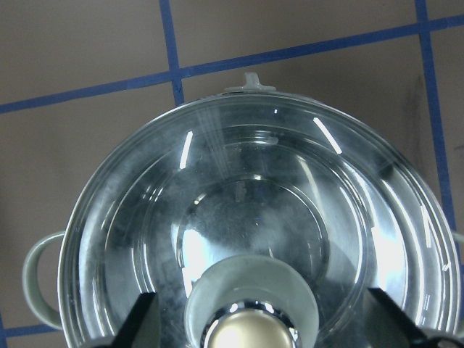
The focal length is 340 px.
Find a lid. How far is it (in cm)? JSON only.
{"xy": [366, 221], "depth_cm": 24.8}
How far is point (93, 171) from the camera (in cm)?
35.0
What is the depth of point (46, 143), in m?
0.352
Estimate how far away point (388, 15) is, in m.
0.320
